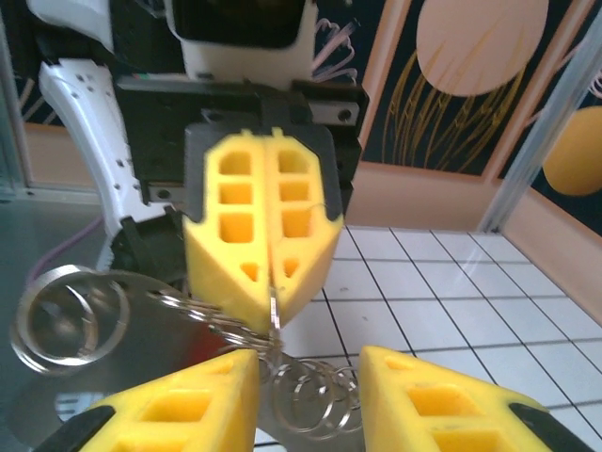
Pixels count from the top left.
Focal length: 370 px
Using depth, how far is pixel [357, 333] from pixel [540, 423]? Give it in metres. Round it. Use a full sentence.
The segment joining pixel [357, 333] and pixel [540, 423] has a length of 0.48 m.

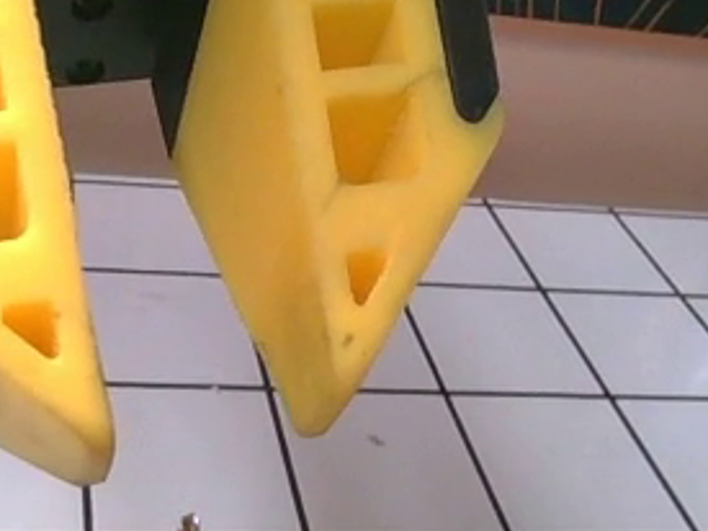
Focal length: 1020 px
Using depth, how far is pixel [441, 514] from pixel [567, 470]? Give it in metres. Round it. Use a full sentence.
The segment joining pixel [441, 514] and pixel [567, 470] has a length of 0.08 m.

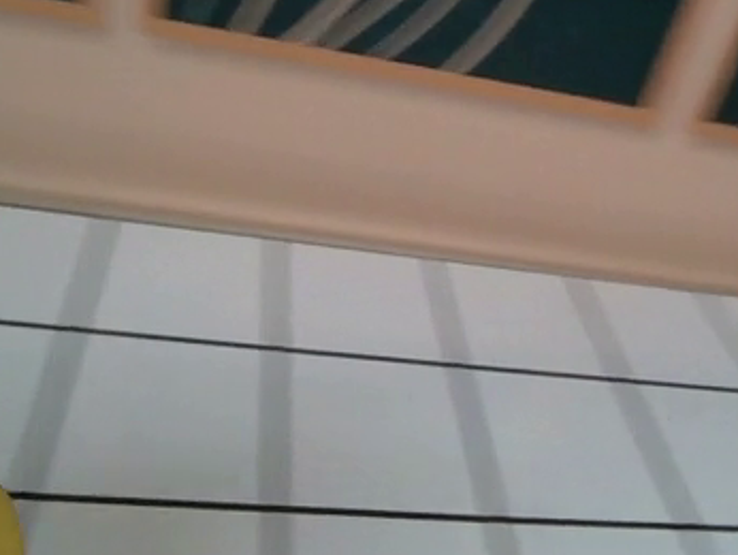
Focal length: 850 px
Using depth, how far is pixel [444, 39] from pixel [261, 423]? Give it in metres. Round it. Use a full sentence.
The segment joining pixel [444, 39] and pixel [261, 423] has a length of 0.25 m.

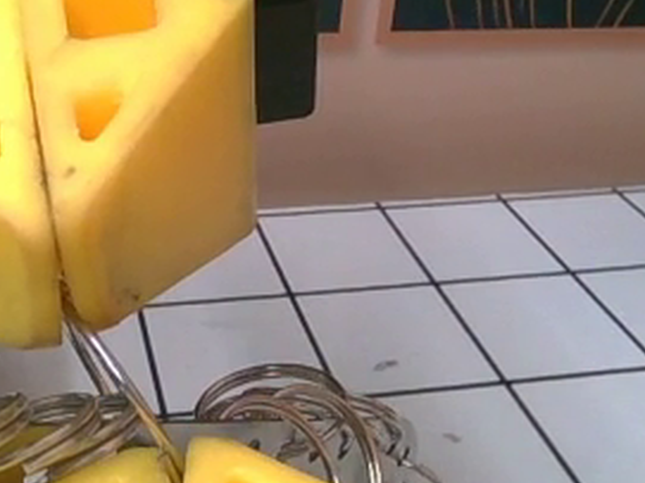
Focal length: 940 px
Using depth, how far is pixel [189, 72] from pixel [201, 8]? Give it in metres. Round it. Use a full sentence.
The segment joining pixel [189, 72] and pixel [201, 8] has a length of 0.01 m.

